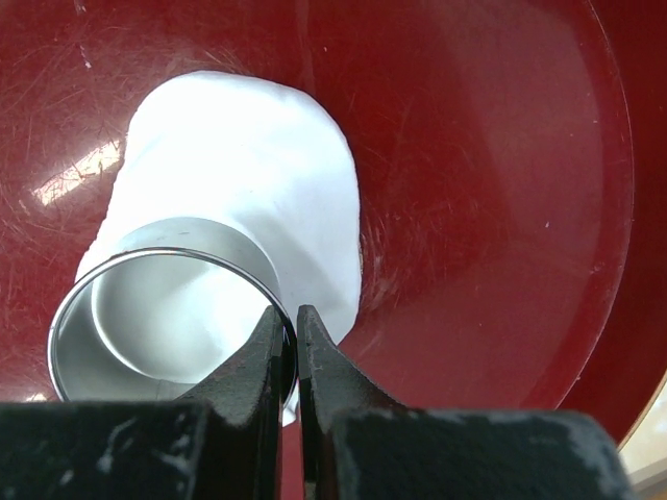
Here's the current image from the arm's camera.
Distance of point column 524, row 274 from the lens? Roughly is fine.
roughly 180 mm
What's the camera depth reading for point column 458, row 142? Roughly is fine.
roughly 160 mm
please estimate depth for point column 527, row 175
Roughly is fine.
roughly 168 mm
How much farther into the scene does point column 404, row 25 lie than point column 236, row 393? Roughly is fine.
roughly 67 mm
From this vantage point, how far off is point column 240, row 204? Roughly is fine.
roughly 144 mm
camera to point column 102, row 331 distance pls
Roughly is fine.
roughly 147 mm
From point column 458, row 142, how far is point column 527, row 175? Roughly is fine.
roughly 30 mm
